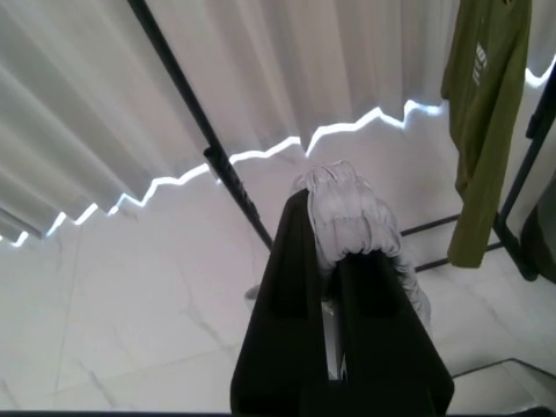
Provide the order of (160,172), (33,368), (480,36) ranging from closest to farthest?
1. (480,36)
2. (33,368)
3. (160,172)

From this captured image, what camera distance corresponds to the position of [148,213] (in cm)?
172.6

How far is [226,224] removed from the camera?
158.5 centimetres

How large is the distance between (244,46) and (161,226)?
2.739ft

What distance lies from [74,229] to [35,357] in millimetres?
575

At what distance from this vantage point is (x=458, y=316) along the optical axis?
115.9 centimetres

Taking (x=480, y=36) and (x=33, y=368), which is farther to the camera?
(x=33, y=368)

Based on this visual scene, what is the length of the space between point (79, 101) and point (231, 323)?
96.4 centimetres

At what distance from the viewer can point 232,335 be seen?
131.5 centimetres

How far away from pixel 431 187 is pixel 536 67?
76.0cm

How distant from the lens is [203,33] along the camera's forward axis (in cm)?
125.7

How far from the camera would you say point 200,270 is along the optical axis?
4.905 feet

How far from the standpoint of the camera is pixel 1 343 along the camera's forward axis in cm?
154.6

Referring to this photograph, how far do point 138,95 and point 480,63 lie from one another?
1.130m

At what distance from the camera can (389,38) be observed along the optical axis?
1.354 metres

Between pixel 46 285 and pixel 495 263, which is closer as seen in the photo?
pixel 495 263

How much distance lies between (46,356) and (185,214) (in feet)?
2.504

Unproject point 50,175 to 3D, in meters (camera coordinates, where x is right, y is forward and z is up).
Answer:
(-0.942, 1.569, 0.137)

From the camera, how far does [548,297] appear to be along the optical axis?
3.668ft

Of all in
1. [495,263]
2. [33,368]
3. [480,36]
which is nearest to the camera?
[480,36]

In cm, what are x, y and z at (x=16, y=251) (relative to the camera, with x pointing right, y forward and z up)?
(-124.1, 179.6, -20.7)

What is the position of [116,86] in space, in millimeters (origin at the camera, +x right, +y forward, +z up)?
(-565, 1326, 429)

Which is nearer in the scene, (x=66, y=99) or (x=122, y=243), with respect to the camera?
(x=66, y=99)
